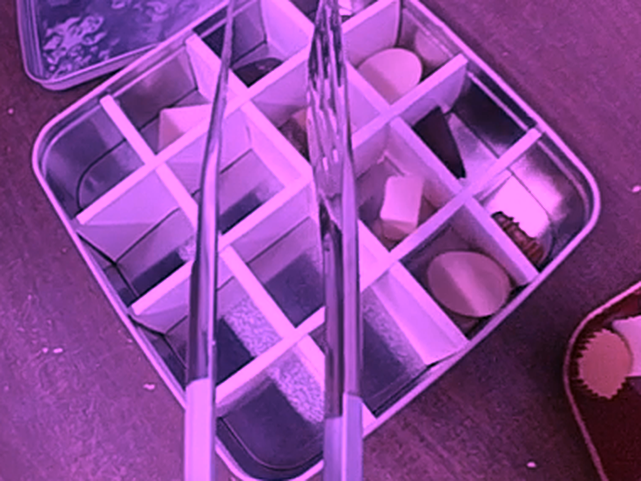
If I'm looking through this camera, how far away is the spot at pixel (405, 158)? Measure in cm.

~24.0cm

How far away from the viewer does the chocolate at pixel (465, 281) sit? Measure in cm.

~24.3cm

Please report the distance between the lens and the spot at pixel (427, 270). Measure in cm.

~26.3cm

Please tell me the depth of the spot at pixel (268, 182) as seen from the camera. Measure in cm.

~26.7cm

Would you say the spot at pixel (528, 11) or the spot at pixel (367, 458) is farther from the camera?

The spot at pixel (528, 11)

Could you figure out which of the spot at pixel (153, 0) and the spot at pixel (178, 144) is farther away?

The spot at pixel (153, 0)

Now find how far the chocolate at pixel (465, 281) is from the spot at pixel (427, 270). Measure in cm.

~2.5cm

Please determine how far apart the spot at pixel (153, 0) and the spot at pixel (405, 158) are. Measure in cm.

~18.5cm

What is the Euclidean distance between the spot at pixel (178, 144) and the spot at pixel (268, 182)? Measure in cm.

~5.2cm

